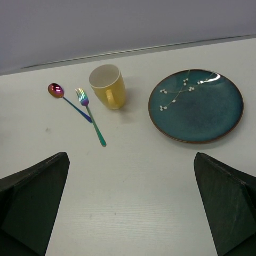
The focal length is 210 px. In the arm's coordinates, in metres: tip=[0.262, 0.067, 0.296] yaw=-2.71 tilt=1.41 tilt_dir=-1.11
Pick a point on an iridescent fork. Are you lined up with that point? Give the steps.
Iridescent fork: pixel (90, 116)
Going straight down, the gripper lands at: (165, 219)
Error right in the image: about -0.181 m
Error up in the image: about 0.265 m
Image right, in the arm's axes = (cos(yaw), sin(yaw)) = (cos(-2.71), sin(-2.71)) = (-0.908, -0.418)
Image up, in the arm's axes = (-sin(yaw), cos(yaw)) = (0.418, -0.908)
Move = error right * image right + error up * image up = -0.181 * (-0.908, -0.418) + 0.265 * (0.418, -0.908) = (0.275, -0.165) m
Goal = tip + move = (0.262, 0.067) + (0.275, -0.165) = (0.537, -0.098) m
Length of the move = sqrt(0.275^2 + (-0.165)^2) = 0.321 m
Lined up (within 0.02 m)? 0.321 >= 0.02, so no
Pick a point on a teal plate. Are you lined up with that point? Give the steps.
Teal plate: pixel (195, 105)
Going straight down, the gripper lands at: (165, 219)
Error right in the image: about 0.095 m
Error up in the image: about 0.250 m
Image right, in the arm's axes = (cos(yaw), sin(yaw)) = (cos(-2.71), sin(-2.71)) = (-0.908, -0.418)
Image up, in the arm's axes = (-sin(yaw), cos(yaw)) = (0.418, -0.908)
Move = error right * image right + error up * image up = 0.095 * (-0.908, -0.418) + 0.250 * (0.418, -0.908) = (0.018, -0.267) m
Goal = tip + move = (0.262, 0.067) + (0.018, -0.267) = (0.280, -0.200) m
Length of the move = sqrt(0.018^2 + (-0.267)^2) = 0.268 m
Lined up (within 0.02 m)? 0.268 >= 0.02, so no
